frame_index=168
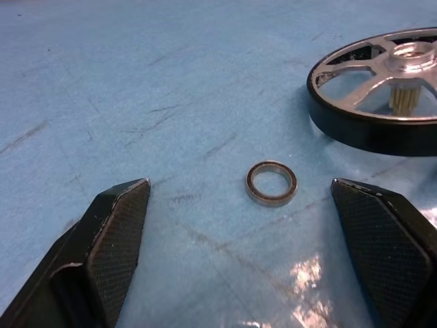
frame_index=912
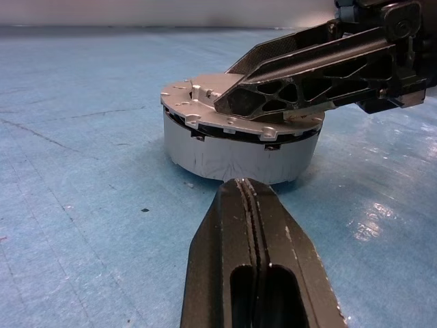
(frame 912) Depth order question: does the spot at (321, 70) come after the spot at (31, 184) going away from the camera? no
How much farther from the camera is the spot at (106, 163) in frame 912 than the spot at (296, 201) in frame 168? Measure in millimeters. 53 millimetres
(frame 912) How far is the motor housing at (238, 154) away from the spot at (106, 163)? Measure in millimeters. about 82 millimetres
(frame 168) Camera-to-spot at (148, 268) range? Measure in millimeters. about 91 millimetres
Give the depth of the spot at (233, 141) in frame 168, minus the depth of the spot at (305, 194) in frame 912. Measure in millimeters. -21 millimetres
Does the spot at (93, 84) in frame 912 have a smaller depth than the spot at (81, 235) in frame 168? no
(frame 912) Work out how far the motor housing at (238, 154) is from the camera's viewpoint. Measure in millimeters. about 134 millimetres
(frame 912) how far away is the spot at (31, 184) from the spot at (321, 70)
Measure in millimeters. about 151 millimetres
